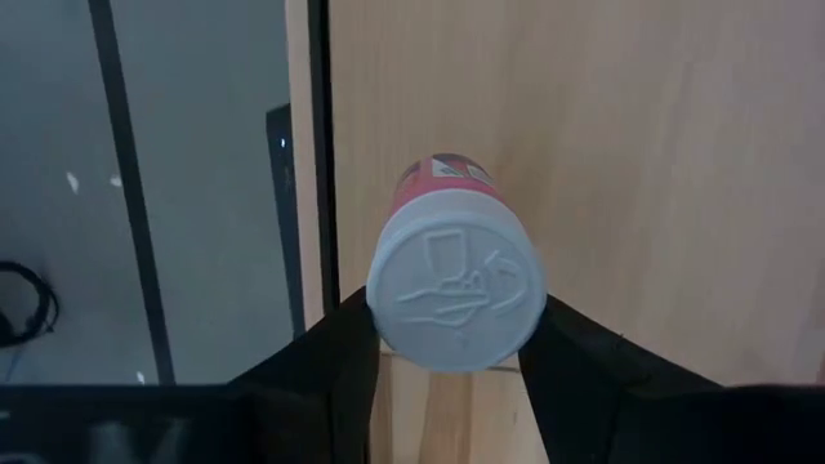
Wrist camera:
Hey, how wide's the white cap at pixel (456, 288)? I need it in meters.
Edge to edge, the white cap at pixel (456, 288) spans 0.035 m.
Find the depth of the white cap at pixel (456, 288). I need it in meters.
The camera is separated from the white cap at pixel (456, 288) by 0.084 m.
